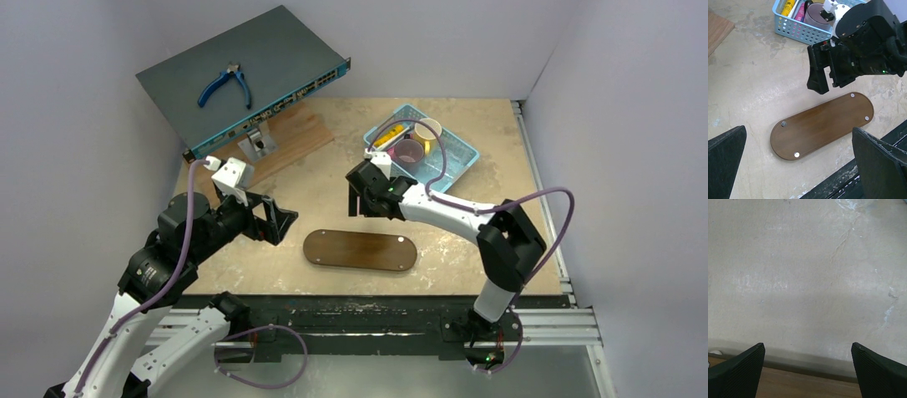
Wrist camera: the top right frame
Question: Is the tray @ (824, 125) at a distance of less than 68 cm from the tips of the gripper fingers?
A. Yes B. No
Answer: A.

